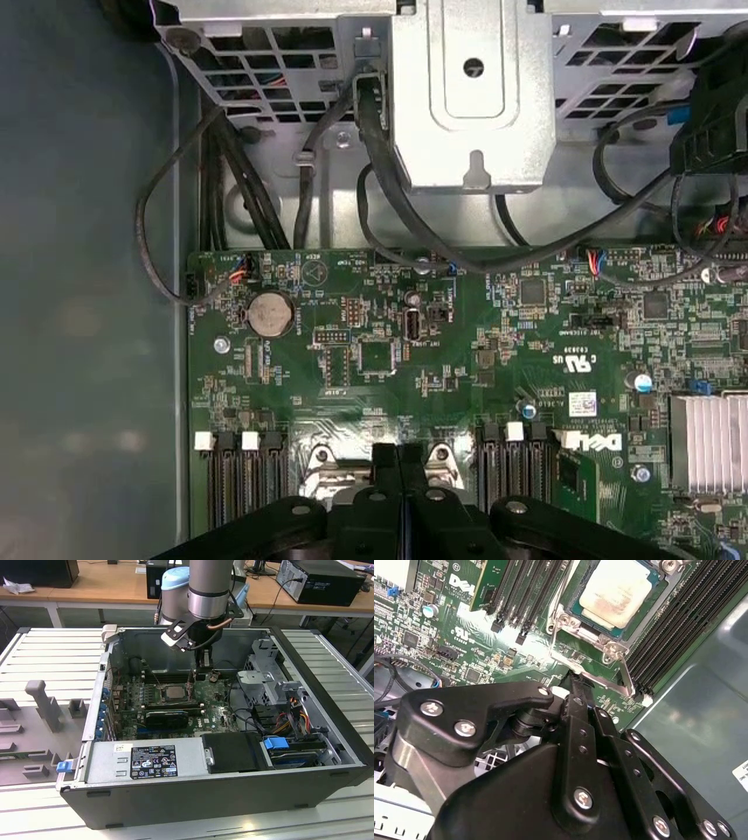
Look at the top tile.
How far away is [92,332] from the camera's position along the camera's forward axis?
14.8 cm

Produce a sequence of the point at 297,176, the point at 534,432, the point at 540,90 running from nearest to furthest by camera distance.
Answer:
the point at 540,90 → the point at 534,432 → the point at 297,176

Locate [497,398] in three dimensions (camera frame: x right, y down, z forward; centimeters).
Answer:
(5.9, 5.3, 21.6)

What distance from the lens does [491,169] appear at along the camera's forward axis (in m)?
0.14

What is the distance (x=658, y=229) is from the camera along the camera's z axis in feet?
0.76

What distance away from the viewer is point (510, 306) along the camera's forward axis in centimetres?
21.7

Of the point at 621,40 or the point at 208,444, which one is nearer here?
the point at 621,40

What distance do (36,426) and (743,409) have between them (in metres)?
0.27

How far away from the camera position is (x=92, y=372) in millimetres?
147

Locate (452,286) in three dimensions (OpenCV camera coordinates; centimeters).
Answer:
(3.8, 0.1, 21.7)

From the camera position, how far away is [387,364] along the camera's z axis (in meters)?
0.22

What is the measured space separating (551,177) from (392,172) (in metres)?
0.12

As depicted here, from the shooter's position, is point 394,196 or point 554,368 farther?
point 554,368

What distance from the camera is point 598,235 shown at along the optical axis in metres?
0.21

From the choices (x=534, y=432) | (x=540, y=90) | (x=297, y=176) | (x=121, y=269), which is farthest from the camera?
(x=297, y=176)

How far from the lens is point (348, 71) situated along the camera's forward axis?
173 mm

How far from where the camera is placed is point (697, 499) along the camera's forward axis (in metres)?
0.21

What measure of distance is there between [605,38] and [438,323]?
0.13 meters

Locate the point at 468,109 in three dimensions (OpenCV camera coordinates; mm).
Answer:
(29, -52, 137)

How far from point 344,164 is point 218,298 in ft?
0.29

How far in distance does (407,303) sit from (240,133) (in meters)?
0.12

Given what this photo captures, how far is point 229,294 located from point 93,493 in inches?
3.82

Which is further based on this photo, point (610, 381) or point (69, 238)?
point (610, 381)
